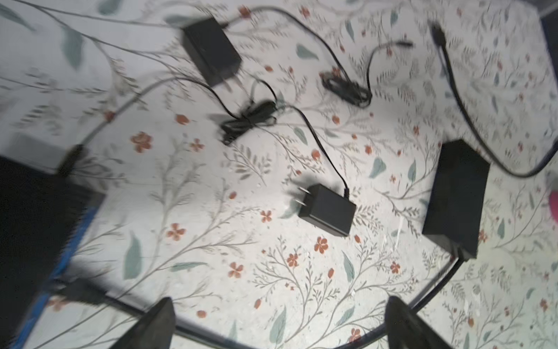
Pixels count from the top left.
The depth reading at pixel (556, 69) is 55.2 centimetres.
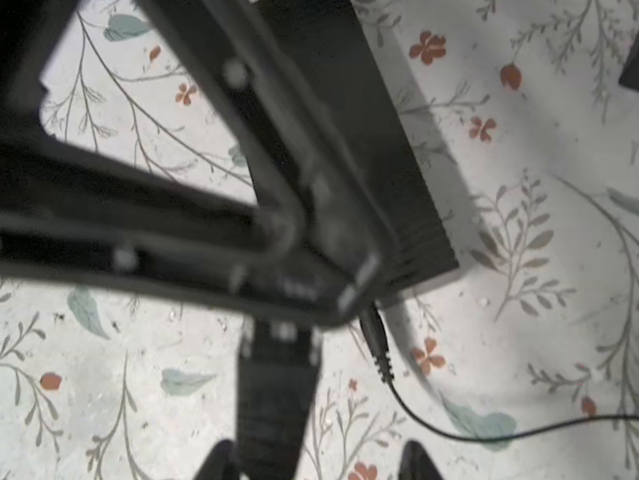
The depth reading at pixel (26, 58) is 7.2 centimetres.
